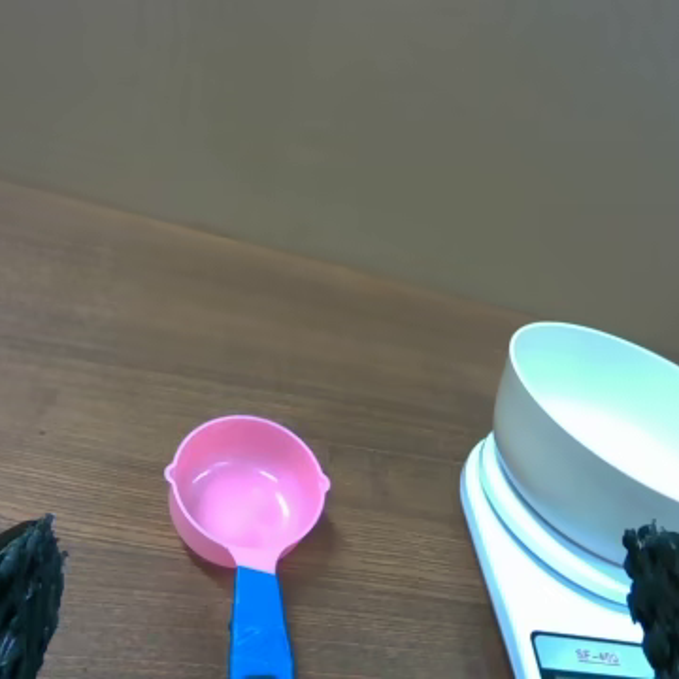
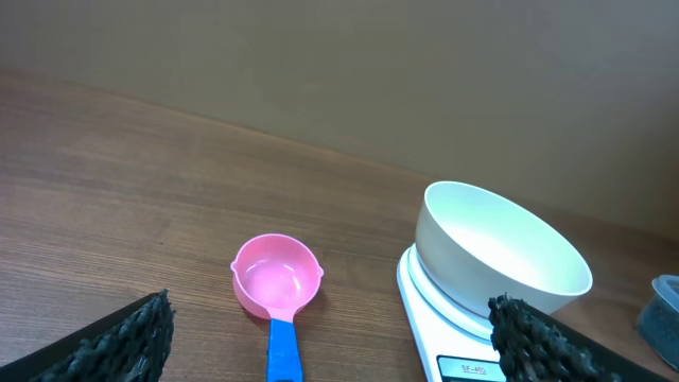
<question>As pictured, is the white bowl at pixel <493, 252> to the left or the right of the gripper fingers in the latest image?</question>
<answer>right</answer>
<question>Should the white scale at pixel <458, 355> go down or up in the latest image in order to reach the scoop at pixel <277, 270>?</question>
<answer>up</answer>
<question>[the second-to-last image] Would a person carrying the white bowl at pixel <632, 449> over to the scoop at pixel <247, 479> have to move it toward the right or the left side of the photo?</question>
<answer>left</answer>
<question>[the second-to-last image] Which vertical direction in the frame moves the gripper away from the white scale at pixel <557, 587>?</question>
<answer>up</answer>
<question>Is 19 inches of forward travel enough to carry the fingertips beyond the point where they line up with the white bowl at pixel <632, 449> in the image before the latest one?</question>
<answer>yes</answer>
